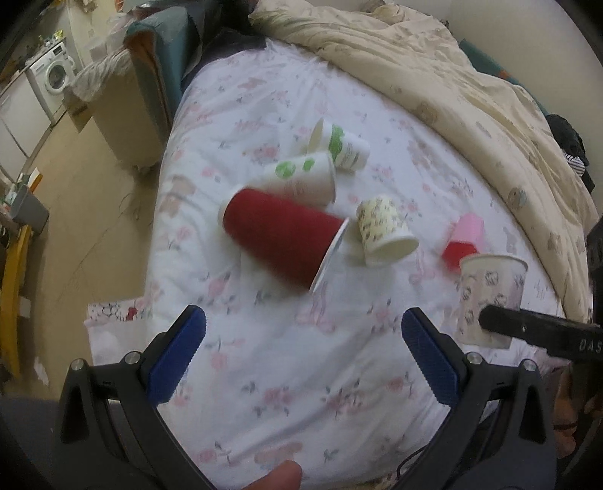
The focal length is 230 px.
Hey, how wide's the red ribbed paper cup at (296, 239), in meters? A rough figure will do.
0.07
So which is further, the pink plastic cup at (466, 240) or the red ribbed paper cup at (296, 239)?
pink plastic cup
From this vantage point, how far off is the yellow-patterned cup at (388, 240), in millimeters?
239
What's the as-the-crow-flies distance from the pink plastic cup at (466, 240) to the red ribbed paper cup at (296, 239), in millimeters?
241
